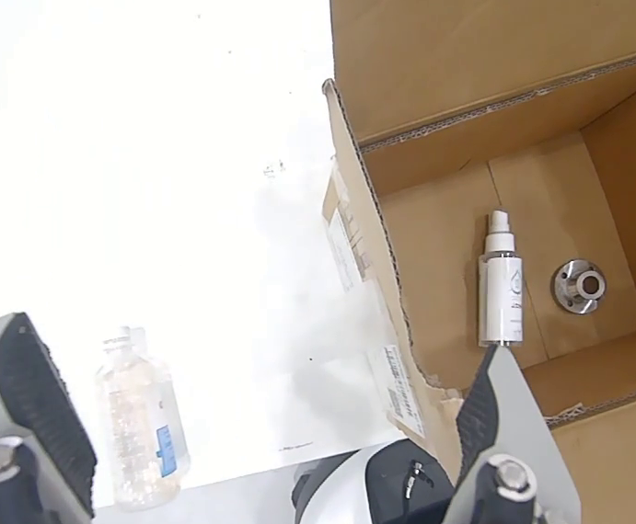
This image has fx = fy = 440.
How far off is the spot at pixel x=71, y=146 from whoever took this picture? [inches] Along the camera's viewing axis, the spot at pixel x=71, y=146 is 18.9 in out.
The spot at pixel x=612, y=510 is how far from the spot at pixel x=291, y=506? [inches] From the spot at pixel x=291, y=506 to the spot at pixel x=612, y=510 it is 34.5 in.
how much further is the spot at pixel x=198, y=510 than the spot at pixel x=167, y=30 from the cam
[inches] The spot at pixel x=198, y=510 is more remote from the camera than the spot at pixel x=167, y=30 by 18.3 in.
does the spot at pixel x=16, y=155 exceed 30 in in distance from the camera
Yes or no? No
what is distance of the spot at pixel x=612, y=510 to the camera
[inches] Relative to the camera, the spot at pixel x=612, y=510 sits at a depth of 10.8 in.
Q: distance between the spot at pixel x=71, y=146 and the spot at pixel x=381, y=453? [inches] The 3D distance between the spot at pixel x=71, y=146 and the spot at pixel x=381, y=453 comes to 28.0 in.
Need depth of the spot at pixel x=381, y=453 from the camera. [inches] The range from the camera to the spot at pixel x=381, y=453 is 31.8 in.
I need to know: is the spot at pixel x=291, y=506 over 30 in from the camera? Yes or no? Yes
